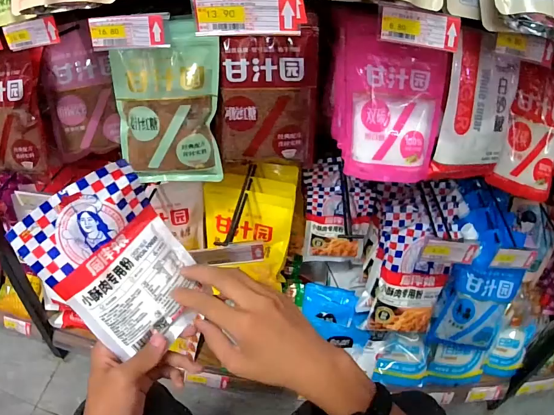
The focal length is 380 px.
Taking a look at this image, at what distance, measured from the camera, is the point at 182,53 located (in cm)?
47.9

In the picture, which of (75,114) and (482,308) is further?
(482,308)

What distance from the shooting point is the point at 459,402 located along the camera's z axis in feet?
2.40

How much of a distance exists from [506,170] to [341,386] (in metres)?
0.45

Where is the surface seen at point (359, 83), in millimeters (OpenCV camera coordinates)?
(115, -158, 471)

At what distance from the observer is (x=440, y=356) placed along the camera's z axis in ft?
2.36

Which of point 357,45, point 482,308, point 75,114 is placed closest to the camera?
point 357,45

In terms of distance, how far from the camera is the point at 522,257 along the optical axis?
21.20 inches

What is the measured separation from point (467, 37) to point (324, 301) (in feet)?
1.89

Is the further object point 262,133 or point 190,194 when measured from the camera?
point 190,194

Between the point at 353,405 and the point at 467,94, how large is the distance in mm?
405

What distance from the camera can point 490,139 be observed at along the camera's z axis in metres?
0.49

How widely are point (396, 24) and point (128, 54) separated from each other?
0.36 m

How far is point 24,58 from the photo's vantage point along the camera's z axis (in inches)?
17.00

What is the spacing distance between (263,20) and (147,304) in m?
0.29

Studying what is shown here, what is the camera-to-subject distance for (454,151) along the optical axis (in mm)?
487

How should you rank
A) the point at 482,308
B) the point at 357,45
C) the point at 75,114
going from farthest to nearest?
the point at 482,308, the point at 75,114, the point at 357,45

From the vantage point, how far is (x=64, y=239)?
0.946 ft

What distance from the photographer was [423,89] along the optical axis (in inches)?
18.58

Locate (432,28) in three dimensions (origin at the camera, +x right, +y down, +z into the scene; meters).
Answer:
(0.184, -0.185, 0.353)

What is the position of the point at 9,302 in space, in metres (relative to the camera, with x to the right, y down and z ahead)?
(-0.664, 0.265, 0.759)

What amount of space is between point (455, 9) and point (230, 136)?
37.2cm
